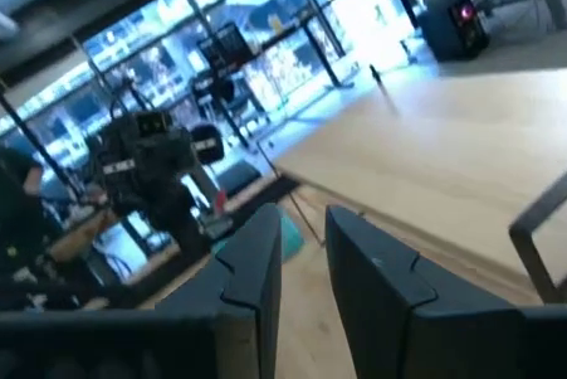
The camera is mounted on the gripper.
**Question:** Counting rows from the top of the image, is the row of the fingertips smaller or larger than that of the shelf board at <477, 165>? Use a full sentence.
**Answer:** The row number is larger for the fingertips.

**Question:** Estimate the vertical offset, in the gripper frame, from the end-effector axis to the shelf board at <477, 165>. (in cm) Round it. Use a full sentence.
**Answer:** The gripper's vertical error to the shelf board at <477, 165>, expressed in its own frame, is 5 centimetres down.

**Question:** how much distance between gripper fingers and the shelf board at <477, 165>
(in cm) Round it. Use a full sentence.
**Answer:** The shelf board at <477, 165> sits 22 centimetres from the gripper's fingertips.

